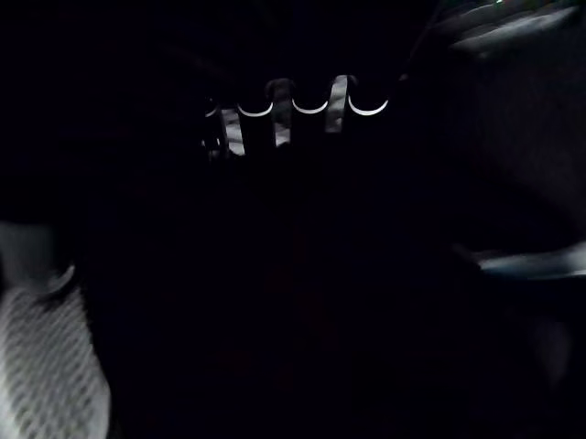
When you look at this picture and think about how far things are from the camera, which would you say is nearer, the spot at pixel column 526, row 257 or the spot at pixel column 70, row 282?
the spot at pixel column 70, row 282
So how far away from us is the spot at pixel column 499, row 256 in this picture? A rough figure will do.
Its depth is about 8 cm.
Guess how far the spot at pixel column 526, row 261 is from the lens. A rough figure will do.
8 cm or so.
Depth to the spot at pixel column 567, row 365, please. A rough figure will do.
The spot at pixel column 567, row 365 sits about 7 cm away.
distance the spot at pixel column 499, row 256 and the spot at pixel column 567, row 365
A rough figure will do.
About 3 cm.
